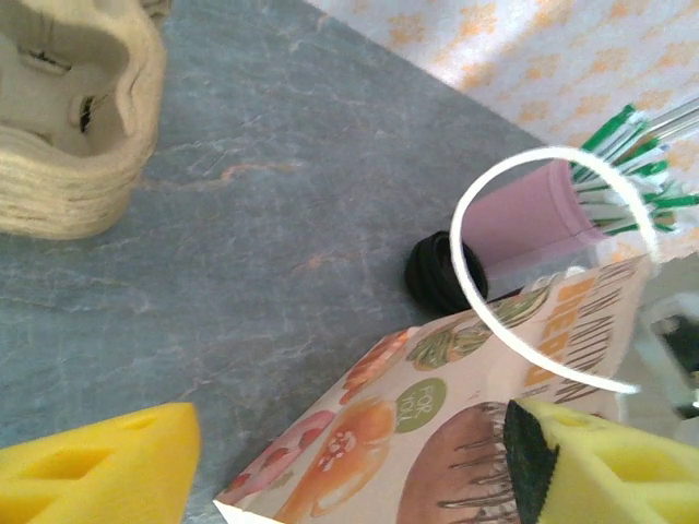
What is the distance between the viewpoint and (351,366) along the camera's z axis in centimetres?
40.1

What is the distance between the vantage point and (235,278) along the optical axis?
36.2 cm

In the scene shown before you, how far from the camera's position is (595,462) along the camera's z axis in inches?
2.51

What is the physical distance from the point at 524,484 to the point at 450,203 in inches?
20.06

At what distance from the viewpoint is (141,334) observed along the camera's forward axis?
1.009 feet

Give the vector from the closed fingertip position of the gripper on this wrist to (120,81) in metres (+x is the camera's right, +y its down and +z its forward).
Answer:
(-0.110, -0.124, 0.114)

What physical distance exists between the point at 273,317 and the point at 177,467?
28.8 centimetres

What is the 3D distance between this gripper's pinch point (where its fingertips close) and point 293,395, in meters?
0.281

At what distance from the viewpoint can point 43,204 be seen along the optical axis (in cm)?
21.3

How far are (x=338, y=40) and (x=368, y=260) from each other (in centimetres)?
29.1

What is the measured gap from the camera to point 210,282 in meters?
0.349

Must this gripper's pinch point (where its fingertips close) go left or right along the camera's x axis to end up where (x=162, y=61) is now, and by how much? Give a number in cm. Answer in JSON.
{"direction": "left", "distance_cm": 9.3}

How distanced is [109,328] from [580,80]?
720mm

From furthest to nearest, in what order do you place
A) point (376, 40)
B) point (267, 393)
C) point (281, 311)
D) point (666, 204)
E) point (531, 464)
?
point (376, 40) > point (666, 204) > point (281, 311) > point (267, 393) > point (531, 464)

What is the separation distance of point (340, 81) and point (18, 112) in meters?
0.372

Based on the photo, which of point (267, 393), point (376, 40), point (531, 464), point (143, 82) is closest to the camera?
point (531, 464)

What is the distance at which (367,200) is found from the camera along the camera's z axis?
48.0 cm

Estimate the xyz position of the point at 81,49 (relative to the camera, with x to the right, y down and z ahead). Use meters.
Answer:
(-0.137, -0.111, 0.222)

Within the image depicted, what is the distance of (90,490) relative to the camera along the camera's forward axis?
5.9 centimetres

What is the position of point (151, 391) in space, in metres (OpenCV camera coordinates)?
(-0.136, 0.090, 0.300)

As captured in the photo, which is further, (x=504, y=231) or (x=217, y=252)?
(x=504, y=231)

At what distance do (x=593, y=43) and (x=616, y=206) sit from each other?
0.336 m

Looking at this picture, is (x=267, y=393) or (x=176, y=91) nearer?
(x=267, y=393)

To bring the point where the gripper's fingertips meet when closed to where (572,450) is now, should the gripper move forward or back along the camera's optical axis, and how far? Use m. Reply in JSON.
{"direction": "back", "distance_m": 0.026}

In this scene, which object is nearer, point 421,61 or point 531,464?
point 531,464

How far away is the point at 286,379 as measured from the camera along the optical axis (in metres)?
0.360

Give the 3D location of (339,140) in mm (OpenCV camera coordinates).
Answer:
(-6, -139, 484)
